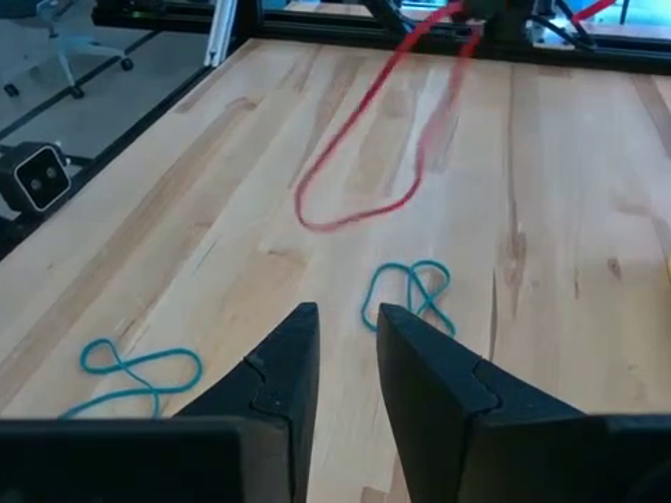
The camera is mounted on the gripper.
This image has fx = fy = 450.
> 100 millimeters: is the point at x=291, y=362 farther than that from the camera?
no
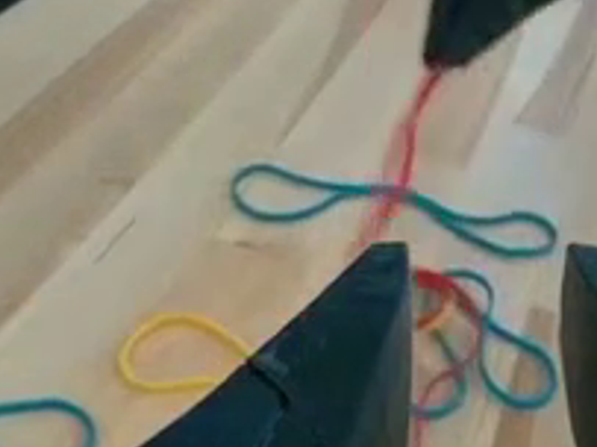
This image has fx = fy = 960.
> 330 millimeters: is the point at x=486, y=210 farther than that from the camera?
yes
